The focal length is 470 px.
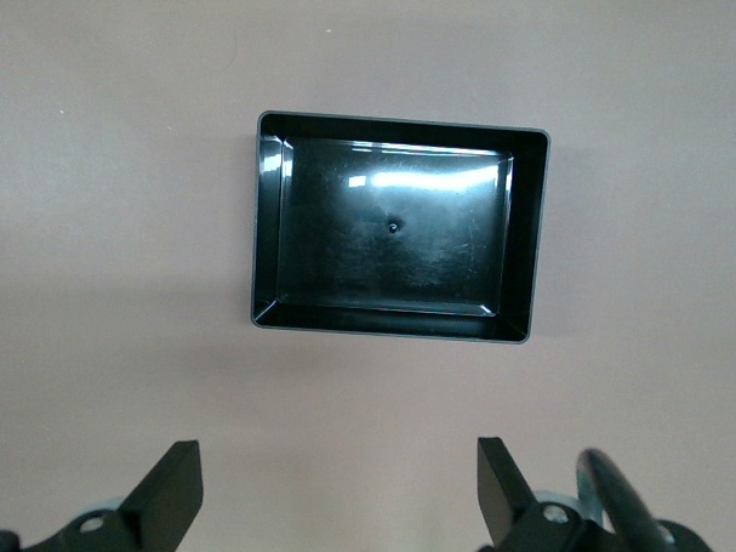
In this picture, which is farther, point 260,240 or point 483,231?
point 483,231

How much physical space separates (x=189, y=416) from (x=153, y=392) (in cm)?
6.1

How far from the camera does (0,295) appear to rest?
0.637 m

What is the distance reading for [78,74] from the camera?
0.602m

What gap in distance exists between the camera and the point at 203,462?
0.662 metres

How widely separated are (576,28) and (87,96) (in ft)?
2.078

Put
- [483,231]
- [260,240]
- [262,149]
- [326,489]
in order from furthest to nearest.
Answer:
[326,489] → [483,231] → [260,240] → [262,149]

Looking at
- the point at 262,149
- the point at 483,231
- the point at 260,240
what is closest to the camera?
the point at 262,149

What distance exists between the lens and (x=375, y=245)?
0.624 meters

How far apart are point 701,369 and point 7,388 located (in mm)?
963

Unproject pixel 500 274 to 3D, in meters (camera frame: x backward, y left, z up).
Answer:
(-0.624, -0.176, 0.002)

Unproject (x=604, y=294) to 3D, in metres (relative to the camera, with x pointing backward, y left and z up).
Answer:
(-0.626, -0.318, -0.024)

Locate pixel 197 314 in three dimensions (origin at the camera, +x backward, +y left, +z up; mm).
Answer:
(-638, 232, -53)

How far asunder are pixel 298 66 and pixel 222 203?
203mm

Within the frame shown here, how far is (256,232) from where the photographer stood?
0.540 m

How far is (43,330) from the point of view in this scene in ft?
2.108

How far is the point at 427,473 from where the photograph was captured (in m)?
0.660

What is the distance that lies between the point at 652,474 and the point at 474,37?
64.6 cm

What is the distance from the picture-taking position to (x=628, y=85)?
593mm

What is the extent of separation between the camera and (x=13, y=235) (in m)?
0.627

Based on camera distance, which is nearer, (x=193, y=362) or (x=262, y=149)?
(x=262, y=149)

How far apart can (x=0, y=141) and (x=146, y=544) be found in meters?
0.701

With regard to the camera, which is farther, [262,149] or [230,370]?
[230,370]
